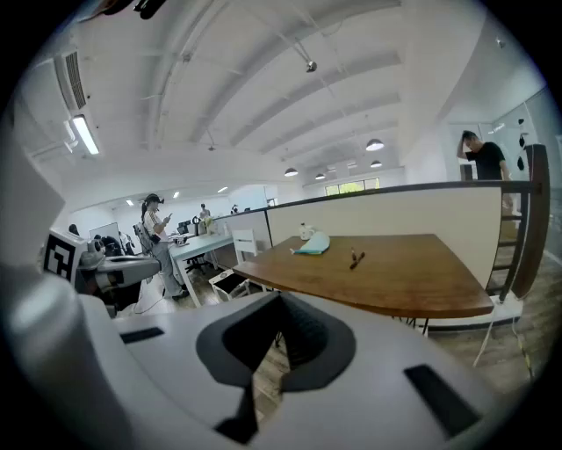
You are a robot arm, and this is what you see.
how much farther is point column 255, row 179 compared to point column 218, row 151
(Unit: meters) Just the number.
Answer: 1.04
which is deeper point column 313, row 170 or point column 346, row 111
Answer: point column 313, row 170
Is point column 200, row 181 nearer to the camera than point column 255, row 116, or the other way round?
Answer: point column 255, row 116
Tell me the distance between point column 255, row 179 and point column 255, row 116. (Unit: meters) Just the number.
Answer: 2.33
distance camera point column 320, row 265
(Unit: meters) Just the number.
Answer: 0.54
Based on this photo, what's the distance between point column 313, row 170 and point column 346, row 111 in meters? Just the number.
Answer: 3.25
